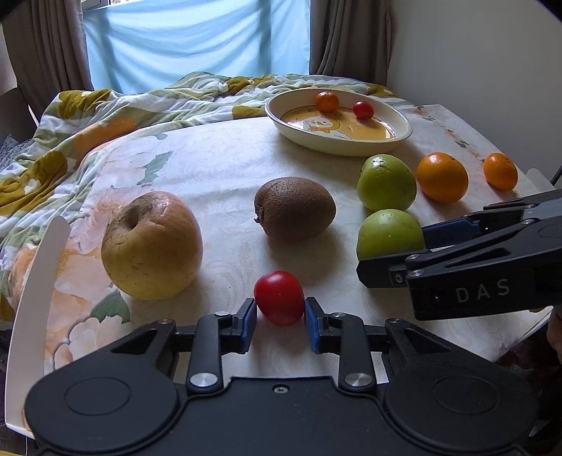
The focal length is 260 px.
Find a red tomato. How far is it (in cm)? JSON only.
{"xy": [279, 297], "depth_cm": 13.9}
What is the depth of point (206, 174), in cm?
25.8
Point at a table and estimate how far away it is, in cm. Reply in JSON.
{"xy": [217, 168], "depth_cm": 26.5}
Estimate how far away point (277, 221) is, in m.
0.177
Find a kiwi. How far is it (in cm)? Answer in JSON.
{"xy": [294, 208], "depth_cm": 17.7}
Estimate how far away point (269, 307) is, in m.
0.141
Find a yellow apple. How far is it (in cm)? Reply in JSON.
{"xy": [152, 245], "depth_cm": 12.9}
